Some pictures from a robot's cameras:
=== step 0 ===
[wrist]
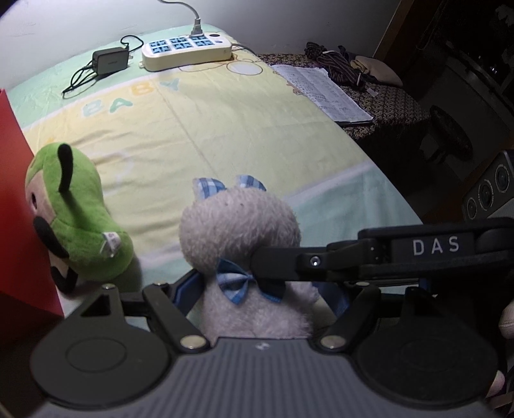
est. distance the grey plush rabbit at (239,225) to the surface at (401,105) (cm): 98.1
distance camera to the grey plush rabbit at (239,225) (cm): 12.5
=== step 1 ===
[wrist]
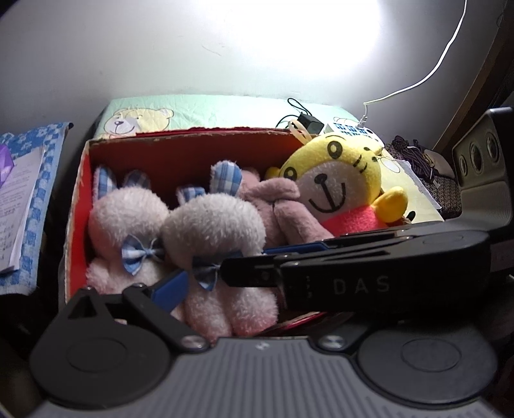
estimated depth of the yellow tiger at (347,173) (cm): 21.6
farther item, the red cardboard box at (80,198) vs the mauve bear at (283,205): mauve bear
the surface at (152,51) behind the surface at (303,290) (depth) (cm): 34.7
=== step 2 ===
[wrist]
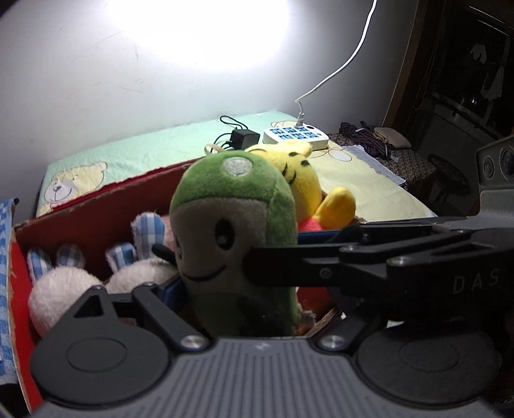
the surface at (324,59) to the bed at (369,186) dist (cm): 59.0
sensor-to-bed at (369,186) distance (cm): 51.4
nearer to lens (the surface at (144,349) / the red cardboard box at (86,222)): surface at (144,349)
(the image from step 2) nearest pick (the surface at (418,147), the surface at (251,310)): surface at (251,310)
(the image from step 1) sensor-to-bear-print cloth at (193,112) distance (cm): 50.2
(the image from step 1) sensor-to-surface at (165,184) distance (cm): 24.2
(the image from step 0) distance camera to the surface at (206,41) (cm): 36.1
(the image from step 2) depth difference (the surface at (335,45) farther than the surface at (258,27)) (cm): 19.8
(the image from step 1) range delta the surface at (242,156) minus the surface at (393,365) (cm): 21.7
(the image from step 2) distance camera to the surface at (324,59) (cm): 76.8
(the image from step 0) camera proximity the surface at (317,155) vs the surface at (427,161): surface at (317,155)
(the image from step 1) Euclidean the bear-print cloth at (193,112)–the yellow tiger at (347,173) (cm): 42.3
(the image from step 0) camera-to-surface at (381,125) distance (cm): 64.6
